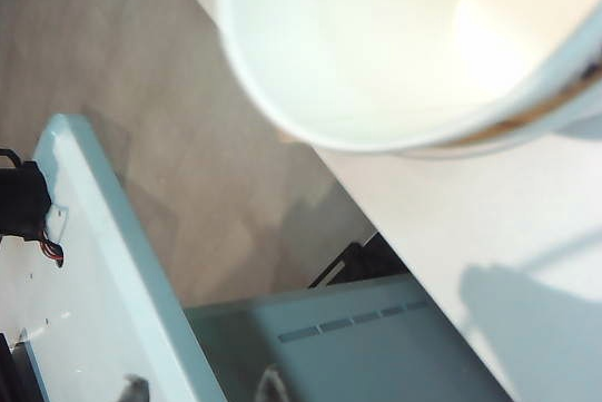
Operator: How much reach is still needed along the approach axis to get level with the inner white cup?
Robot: 115 mm.
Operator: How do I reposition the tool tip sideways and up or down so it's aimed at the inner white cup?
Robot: Right by 81 mm, up by 34 mm.
